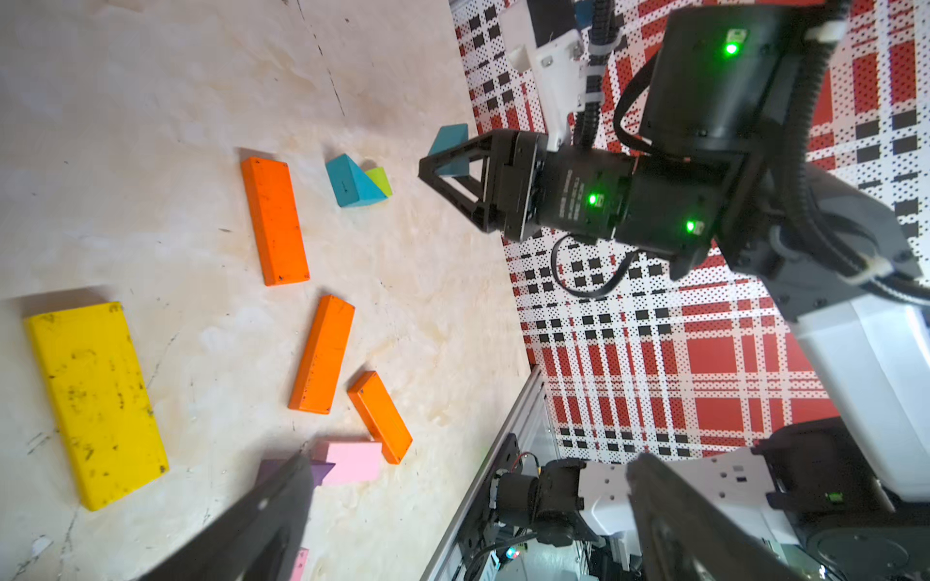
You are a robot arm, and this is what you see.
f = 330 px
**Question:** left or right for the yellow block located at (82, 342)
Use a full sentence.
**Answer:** To center on the yellow block located at (82, 342), the arm must translate left.

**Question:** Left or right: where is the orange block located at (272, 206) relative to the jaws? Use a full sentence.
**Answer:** In this image, the orange block located at (272, 206) sits on the gripper's left.

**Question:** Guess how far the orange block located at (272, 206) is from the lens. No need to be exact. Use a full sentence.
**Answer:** The orange block located at (272, 206) sits 244mm from the camera.

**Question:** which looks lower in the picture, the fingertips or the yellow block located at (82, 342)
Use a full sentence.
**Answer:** In the picture, the fingertips appear lower than the yellow block located at (82, 342).

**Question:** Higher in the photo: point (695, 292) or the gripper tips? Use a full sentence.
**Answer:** Point (695, 292) is higher in the photo.

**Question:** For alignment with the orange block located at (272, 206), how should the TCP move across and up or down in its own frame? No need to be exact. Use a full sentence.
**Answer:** The sideways and vertical offset from the gripper's axis to the orange block located at (272, 206) is 147mm to the left and 28mm up.

